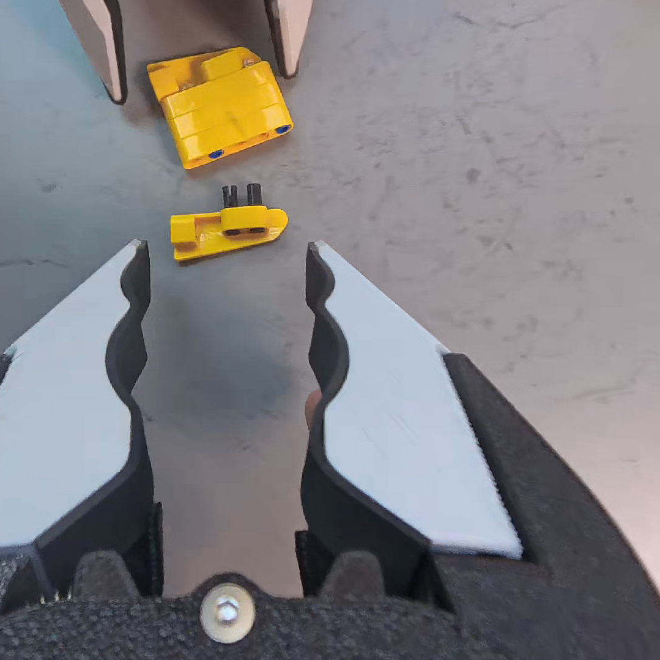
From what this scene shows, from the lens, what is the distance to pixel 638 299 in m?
0.180

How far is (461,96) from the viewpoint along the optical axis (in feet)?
0.572

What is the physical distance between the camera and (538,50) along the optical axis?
0.179 metres

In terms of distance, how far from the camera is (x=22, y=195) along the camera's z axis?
0.496ft

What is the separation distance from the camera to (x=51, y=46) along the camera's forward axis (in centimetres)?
15.4

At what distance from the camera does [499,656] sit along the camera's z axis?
0.182ft

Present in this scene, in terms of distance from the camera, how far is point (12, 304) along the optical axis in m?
0.150

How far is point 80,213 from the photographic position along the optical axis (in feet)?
0.505

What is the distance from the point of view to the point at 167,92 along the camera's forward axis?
151 millimetres
